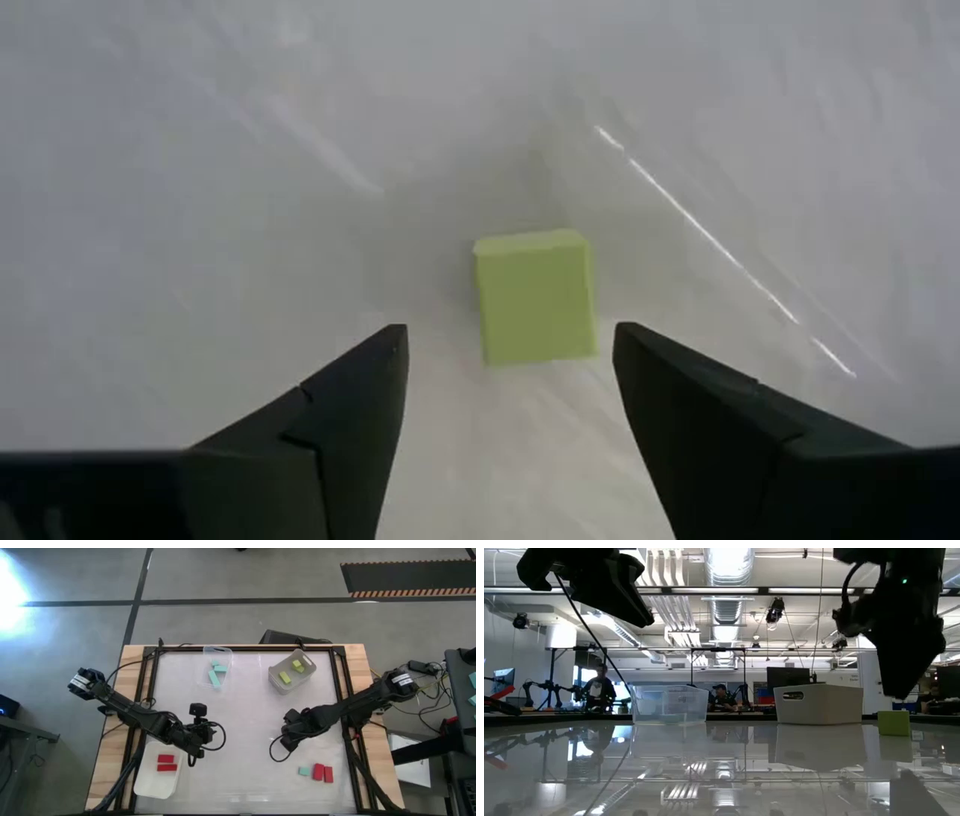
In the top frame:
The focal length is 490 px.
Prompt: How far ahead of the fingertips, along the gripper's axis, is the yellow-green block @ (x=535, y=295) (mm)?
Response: approximately 21mm

